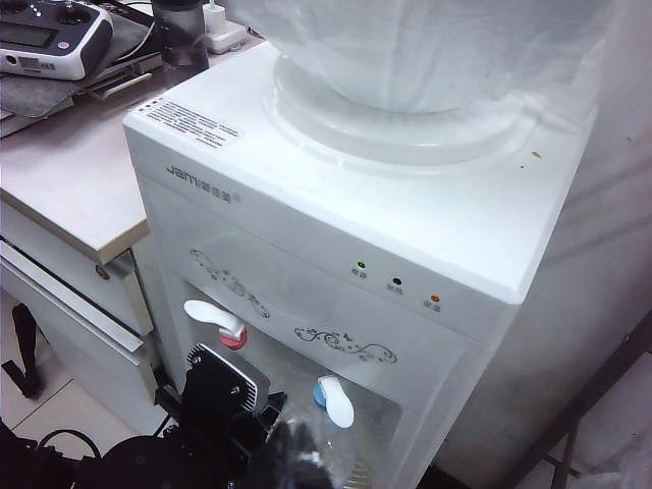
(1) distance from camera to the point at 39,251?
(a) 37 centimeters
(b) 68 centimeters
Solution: (b) 68 centimeters
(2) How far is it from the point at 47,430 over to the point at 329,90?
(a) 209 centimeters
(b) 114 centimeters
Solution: (b) 114 centimeters
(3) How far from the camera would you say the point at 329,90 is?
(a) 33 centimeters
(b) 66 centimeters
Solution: (a) 33 centimeters
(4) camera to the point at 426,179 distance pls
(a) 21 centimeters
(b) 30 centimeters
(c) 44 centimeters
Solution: (b) 30 centimeters
